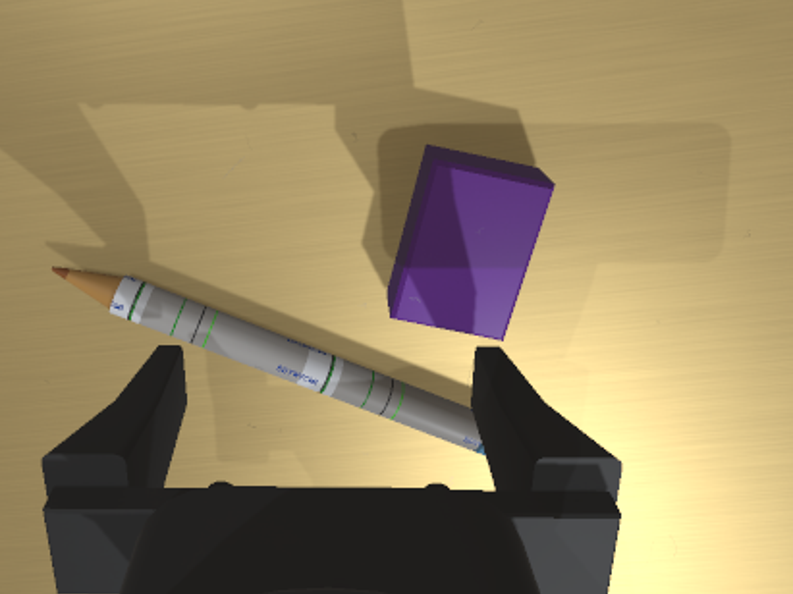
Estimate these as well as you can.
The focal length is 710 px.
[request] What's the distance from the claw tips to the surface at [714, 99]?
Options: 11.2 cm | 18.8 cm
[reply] 11.2 cm
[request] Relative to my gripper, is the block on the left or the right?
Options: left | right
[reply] right
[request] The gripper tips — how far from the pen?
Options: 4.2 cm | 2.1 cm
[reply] 2.1 cm
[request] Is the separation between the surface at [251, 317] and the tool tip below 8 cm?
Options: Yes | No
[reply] Yes
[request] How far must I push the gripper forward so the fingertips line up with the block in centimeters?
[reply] 1.0 cm.
